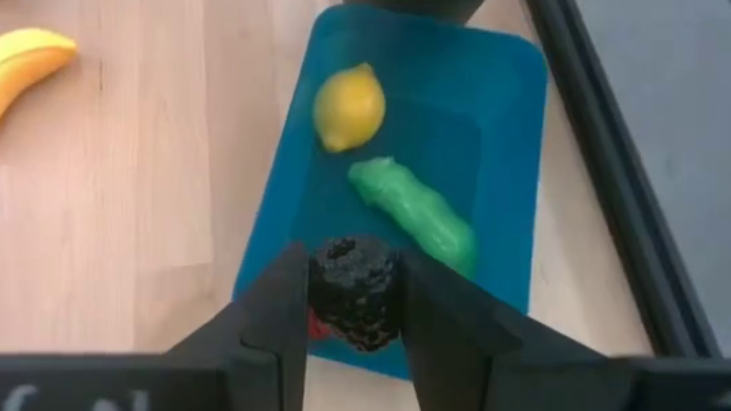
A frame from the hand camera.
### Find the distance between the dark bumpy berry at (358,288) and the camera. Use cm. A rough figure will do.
Looks like 9 cm.

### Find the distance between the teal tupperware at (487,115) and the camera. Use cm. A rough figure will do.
Looks like 29 cm.

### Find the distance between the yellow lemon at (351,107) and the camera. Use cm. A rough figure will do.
Looks like 26 cm.

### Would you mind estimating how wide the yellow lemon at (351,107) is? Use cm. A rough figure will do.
About 4 cm.

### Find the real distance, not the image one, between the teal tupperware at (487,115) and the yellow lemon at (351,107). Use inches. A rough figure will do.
~4 in

